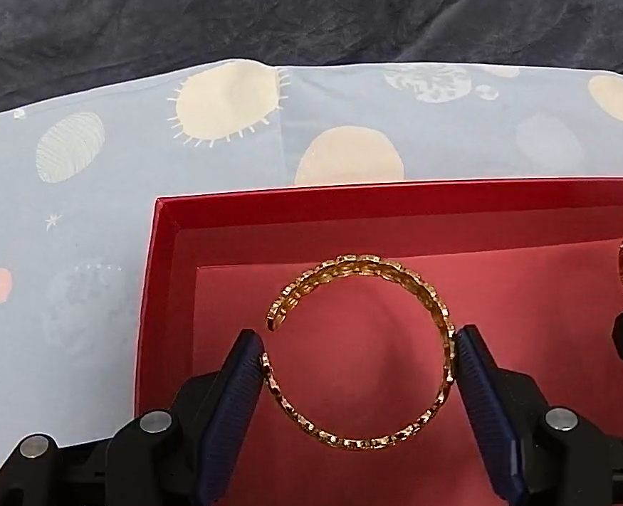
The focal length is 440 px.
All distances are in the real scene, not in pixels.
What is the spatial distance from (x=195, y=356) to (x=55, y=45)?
2.058 feet

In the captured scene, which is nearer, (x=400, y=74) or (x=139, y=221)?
(x=139, y=221)

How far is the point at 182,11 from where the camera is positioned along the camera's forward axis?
0.533m

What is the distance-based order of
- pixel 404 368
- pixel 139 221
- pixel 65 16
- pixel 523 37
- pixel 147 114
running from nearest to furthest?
1. pixel 404 368
2. pixel 139 221
3. pixel 147 114
4. pixel 65 16
5. pixel 523 37

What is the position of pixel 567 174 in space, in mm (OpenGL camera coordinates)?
(134, 40, -200)

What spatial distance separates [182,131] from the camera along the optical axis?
0.709ft

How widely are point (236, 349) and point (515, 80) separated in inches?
8.96

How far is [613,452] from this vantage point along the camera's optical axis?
0.063m

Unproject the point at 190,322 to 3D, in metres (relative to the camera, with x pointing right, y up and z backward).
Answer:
(-0.047, -0.027, -0.165)

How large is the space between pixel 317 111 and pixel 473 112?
8.4cm

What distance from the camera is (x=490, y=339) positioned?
0.527 ft

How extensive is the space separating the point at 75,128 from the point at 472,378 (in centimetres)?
23.8

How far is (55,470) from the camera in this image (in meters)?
0.064

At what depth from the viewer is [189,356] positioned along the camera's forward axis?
0.157 metres

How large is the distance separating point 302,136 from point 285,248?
0.220 ft

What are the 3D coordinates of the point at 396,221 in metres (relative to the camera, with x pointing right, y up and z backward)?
(0.030, 0.011, -0.156)

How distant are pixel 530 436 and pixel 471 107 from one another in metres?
0.192

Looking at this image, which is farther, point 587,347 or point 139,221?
point 139,221

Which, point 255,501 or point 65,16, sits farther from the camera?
point 65,16

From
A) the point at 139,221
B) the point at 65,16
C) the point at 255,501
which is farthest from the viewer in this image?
the point at 65,16

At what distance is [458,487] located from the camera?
0.136m

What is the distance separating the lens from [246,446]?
14.6 centimetres

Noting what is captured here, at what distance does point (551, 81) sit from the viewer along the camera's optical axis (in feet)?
0.763
